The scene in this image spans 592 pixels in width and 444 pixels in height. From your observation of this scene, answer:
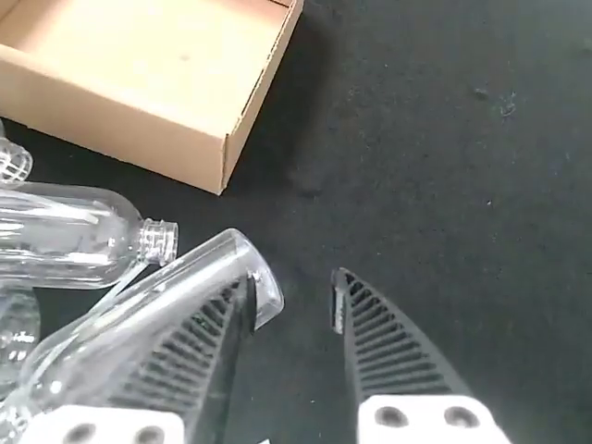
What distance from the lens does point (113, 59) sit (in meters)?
0.225

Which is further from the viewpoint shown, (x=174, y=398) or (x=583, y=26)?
(x=583, y=26)

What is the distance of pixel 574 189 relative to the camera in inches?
9.74

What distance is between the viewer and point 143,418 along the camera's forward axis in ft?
0.247

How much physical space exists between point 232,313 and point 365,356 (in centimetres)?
3.5

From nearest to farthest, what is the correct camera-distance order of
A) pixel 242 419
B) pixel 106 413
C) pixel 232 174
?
pixel 106 413
pixel 242 419
pixel 232 174

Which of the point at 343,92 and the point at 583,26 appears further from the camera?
the point at 583,26

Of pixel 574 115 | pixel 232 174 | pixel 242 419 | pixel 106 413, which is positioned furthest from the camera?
pixel 574 115

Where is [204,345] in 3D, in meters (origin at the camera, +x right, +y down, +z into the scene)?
(-0.020, 0.030, 0.098)

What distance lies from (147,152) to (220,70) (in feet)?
0.236

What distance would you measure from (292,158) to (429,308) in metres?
0.103

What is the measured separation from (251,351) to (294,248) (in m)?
0.052

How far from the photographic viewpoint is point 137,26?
23.6cm

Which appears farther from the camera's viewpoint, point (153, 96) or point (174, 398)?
point (153, 96)

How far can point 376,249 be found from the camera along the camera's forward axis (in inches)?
8.37

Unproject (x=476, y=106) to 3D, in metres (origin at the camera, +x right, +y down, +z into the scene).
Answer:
(0.114, -0.068, 0.258)

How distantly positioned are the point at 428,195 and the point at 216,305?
0.510 ft

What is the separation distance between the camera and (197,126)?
0.536 ft

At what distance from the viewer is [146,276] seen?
0.181 meters

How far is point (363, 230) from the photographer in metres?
0.215

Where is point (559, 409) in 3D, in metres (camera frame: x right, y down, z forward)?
(0.127, 0.091, 0.198)

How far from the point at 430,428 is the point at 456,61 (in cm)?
25.2

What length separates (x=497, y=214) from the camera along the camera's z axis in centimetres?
23.2
